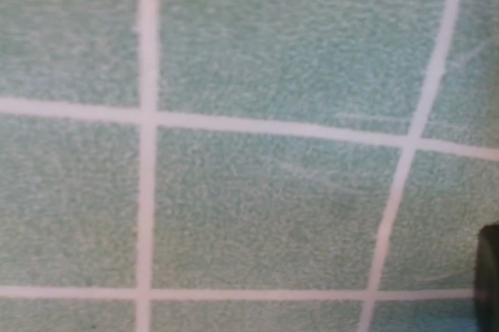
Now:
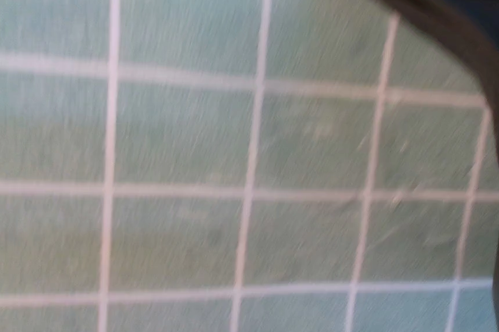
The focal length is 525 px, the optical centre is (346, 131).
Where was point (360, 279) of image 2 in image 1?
out of view
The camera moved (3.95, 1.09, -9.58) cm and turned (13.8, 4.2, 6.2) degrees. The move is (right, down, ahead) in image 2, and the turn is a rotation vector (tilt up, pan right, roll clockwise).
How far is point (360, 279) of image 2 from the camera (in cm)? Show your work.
Same point in image 1: out of view, so can't triangulate
Depth by eye: about 21.9 cm
